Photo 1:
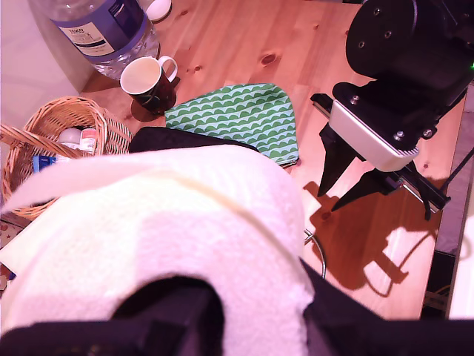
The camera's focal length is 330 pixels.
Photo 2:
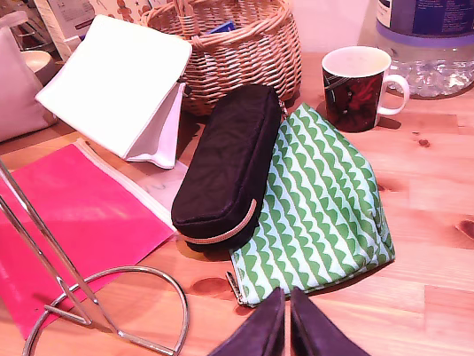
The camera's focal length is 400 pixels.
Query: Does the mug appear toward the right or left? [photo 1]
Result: Left
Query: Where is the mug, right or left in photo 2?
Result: Right
